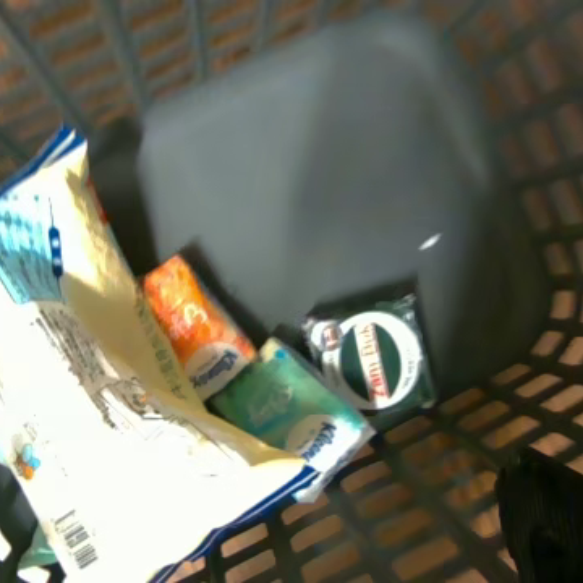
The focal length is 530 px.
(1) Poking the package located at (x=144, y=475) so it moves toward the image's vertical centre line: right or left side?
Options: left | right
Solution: left
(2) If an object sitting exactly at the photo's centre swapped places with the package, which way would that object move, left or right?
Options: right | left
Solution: left
